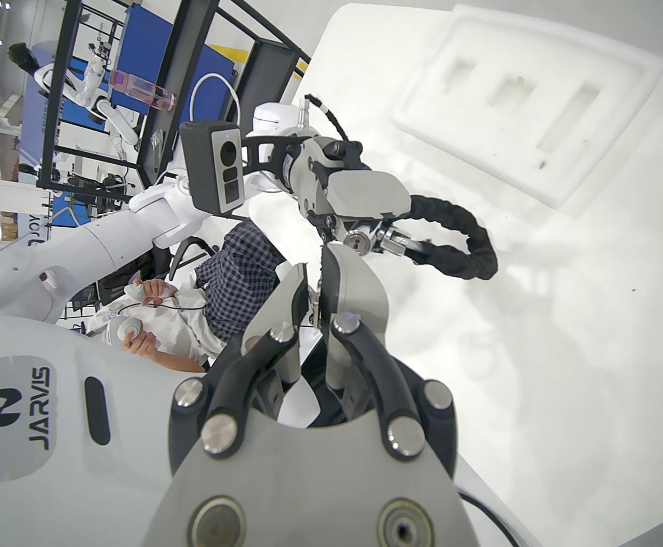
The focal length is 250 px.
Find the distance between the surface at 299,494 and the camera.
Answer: 5.0 centimeters
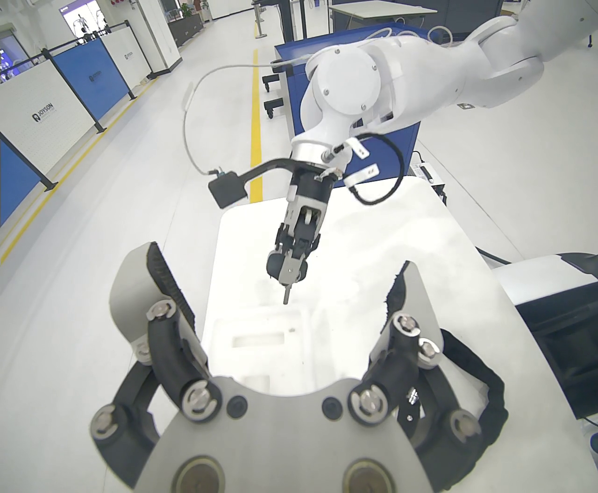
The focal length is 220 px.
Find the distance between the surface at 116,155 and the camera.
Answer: 257.3 centimeters
